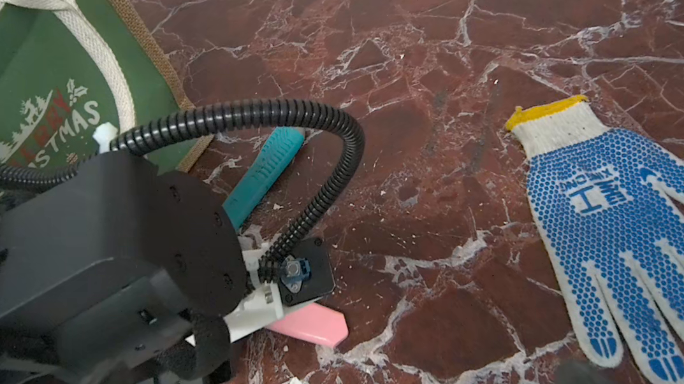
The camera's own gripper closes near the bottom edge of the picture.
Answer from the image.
<question>Tell me how much farther the gripper must advance to line up with the glove. [cm]</question>
<answer>18.0</answer>
<question>so is the glove left of the tool tip or what</question>
<answer>No.</answer>
